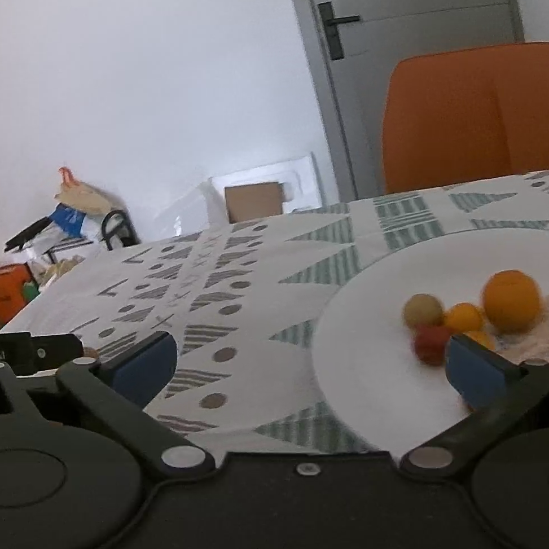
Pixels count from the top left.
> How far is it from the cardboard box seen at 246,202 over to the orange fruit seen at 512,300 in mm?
The distance of the cardboard box seen at 246,202 from the orange fruit seen at 512,300 is about 1615mm.
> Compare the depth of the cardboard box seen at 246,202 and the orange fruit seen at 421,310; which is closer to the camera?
Of the orange fruit seen at 421,310 and the cardboard box seen at 246,202, the one nearer the lens is the orange fruit.
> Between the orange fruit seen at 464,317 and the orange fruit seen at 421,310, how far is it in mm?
The actual distance between the orange fruit seen at 421,310 and the orange fruit seen at 464,317 is close to 29mm.
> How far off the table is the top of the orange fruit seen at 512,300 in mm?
The top of the orange fruit seen at 512,300 is 35mm above the table.
